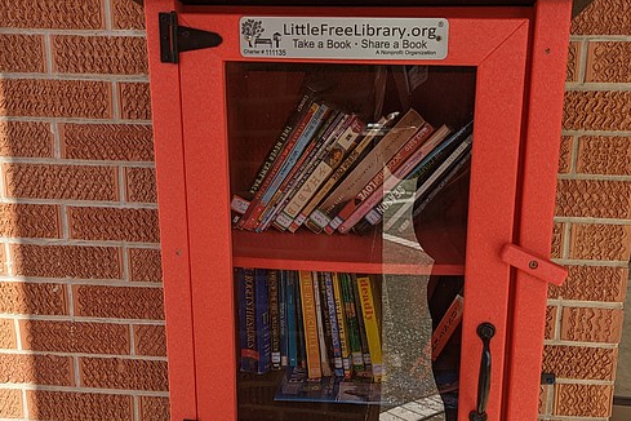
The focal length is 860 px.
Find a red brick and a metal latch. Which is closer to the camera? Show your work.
Red brick: pixel (43, 8), depth ~ 139.0 cm
Metal latch: pixel (533, 264), depth ~ 104.4 cm
Compare the depths: 104.4 < 139.0
Closer: metal latch
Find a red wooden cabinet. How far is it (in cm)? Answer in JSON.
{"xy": [380, 200], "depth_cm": 116.6}
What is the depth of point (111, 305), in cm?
148.3
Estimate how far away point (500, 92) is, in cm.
101.8
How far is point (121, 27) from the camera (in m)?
1.38
